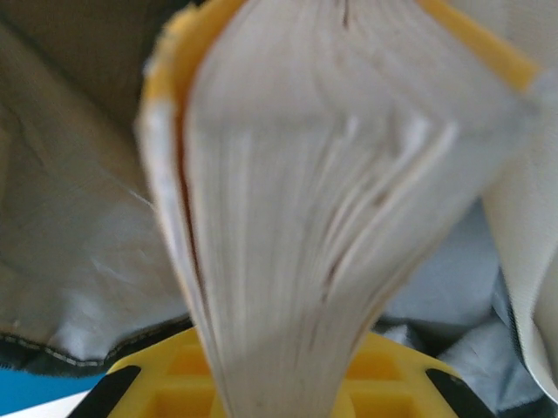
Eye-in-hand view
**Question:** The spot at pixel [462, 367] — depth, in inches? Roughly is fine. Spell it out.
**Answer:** six inches

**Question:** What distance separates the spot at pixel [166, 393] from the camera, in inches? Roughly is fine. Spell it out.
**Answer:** two inches

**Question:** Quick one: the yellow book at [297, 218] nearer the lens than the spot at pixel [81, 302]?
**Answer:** yes

